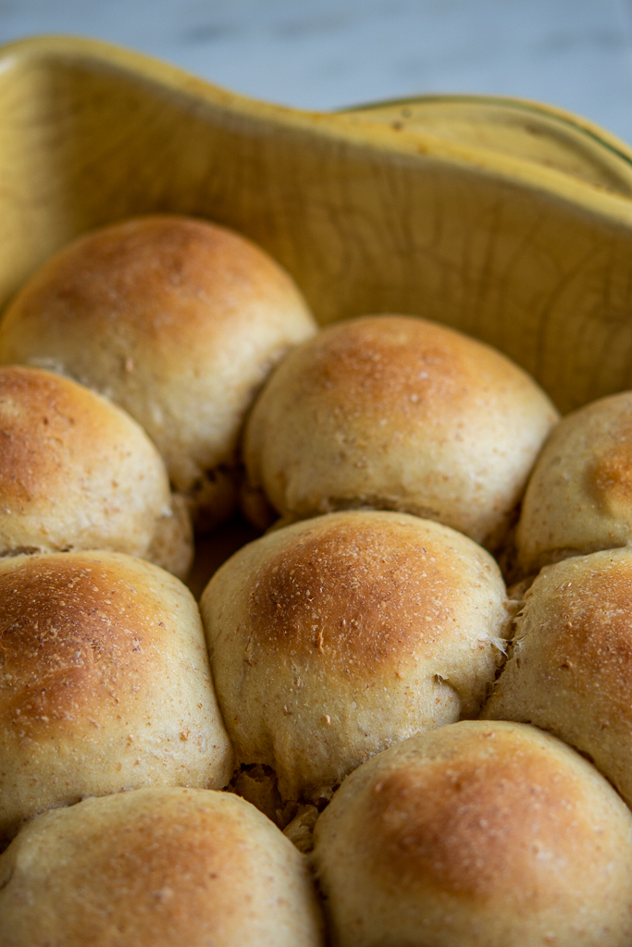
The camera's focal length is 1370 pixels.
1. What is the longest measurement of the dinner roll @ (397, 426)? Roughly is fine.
6 cm.
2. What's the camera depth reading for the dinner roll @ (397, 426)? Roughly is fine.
Somewhere near 28 cm.
